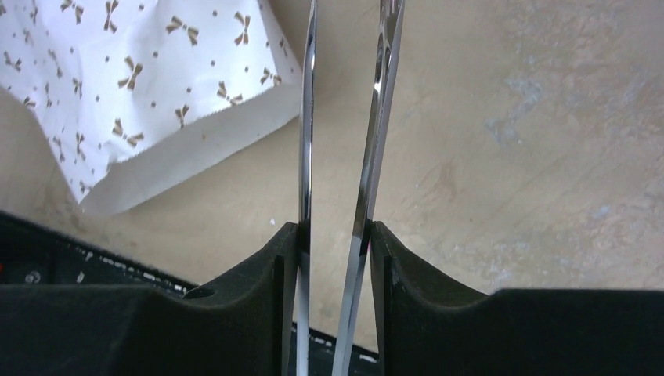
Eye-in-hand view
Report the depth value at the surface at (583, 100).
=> about 277mm
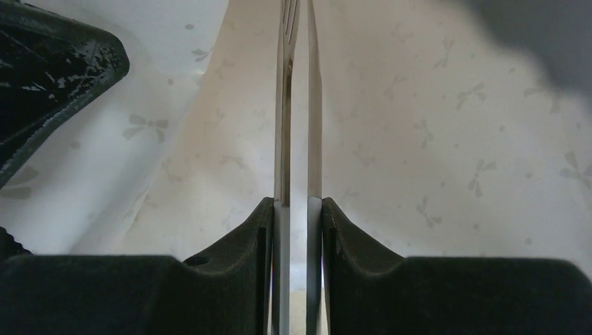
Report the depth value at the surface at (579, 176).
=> about 195mm
